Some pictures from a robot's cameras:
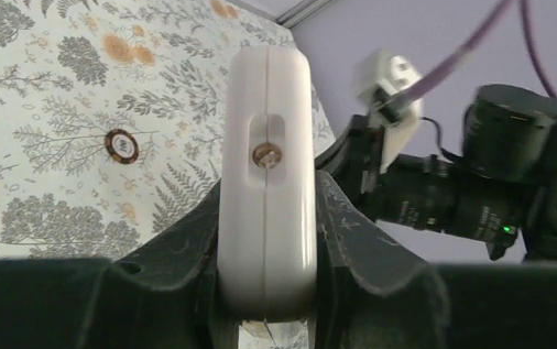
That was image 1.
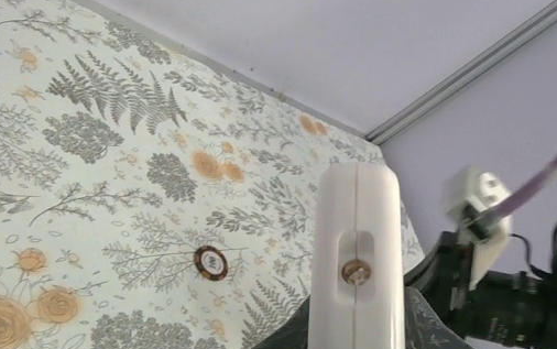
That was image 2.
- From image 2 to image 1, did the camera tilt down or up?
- down
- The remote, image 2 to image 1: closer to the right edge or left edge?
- left edge
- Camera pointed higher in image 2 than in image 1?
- yes
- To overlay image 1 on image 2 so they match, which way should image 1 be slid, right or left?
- right
